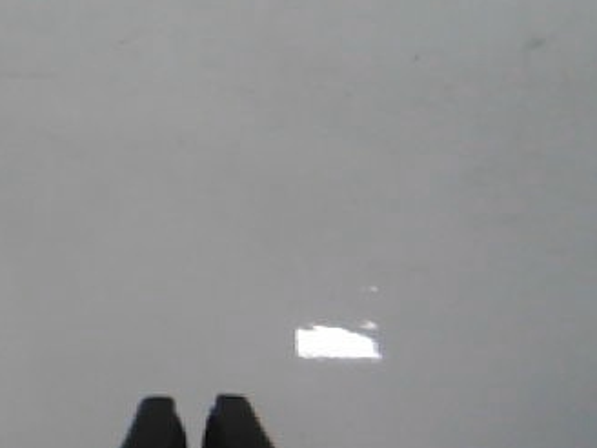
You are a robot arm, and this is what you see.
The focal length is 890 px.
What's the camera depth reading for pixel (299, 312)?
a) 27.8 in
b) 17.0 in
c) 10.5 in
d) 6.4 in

d) 6.4 in

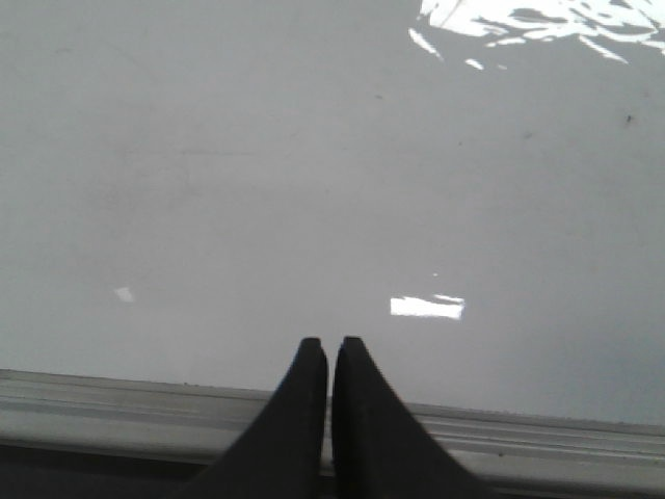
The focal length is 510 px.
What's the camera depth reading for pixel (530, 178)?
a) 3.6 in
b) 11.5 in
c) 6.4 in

c) 6.4 in

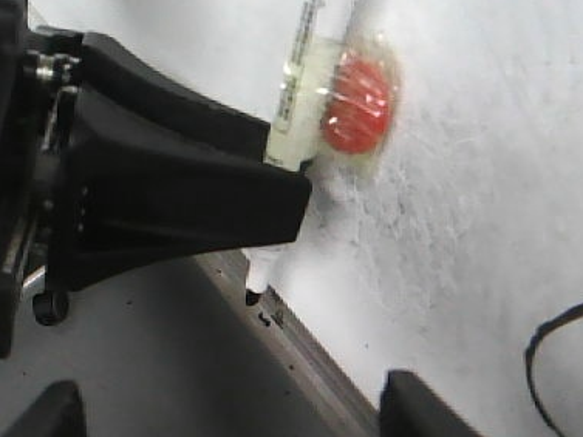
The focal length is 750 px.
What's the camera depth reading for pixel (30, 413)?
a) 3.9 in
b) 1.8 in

a) 3.9 in

